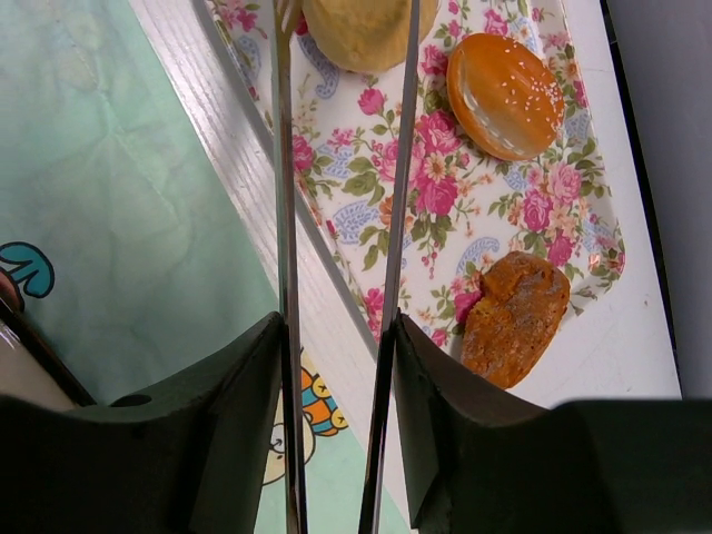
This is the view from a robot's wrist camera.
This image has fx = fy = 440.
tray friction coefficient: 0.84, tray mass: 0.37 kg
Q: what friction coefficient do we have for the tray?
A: The tray's friction coefficient is 0.84.
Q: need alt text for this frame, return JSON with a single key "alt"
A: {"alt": "Wrist camera view of a gripper above a flower-patterned tray holding bread-like items"}
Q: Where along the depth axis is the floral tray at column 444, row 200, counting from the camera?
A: 27.3 cm.
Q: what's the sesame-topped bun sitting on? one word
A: Tray
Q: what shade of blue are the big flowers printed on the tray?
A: The big flowers are pink, not blue.
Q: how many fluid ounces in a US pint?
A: A US pint is 16 US fluid ounces.
